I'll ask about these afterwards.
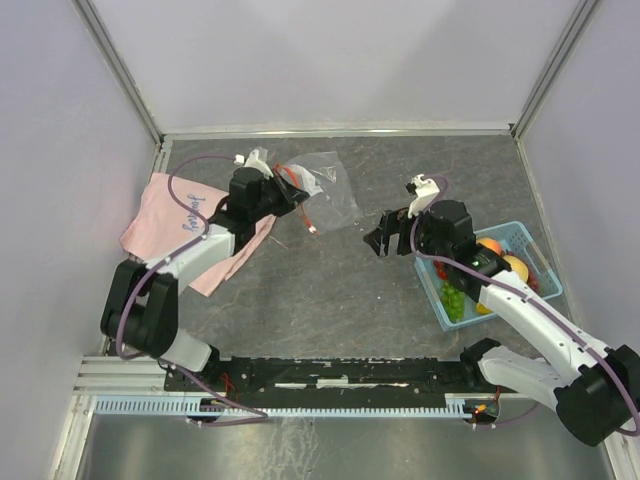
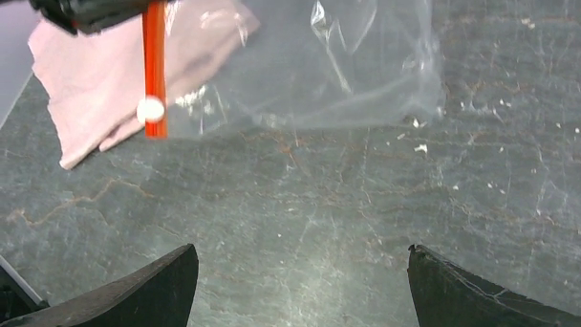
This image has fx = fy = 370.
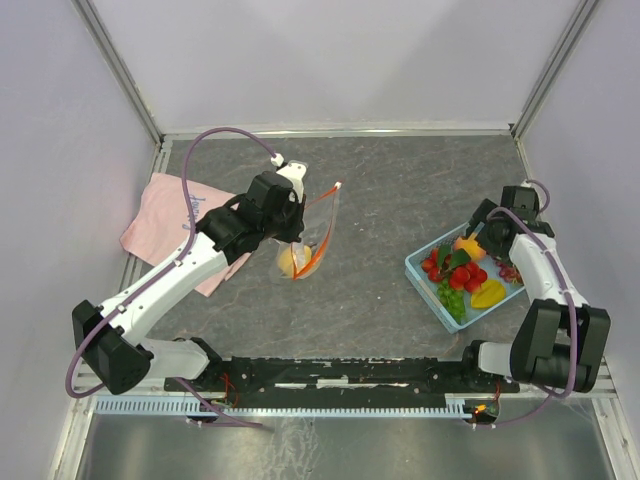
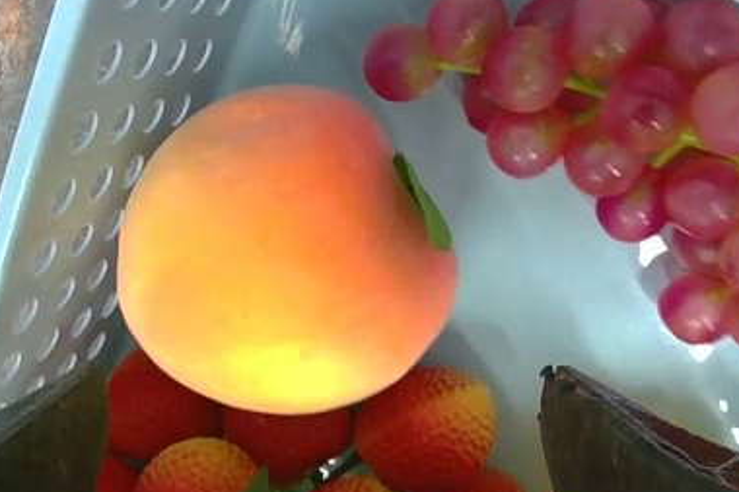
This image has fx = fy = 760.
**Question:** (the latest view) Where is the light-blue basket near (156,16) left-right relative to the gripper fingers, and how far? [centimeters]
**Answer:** It's 3.3 cm to the left.

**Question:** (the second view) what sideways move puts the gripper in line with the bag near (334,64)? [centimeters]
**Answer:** Estimate: 3.3 cm to the right.

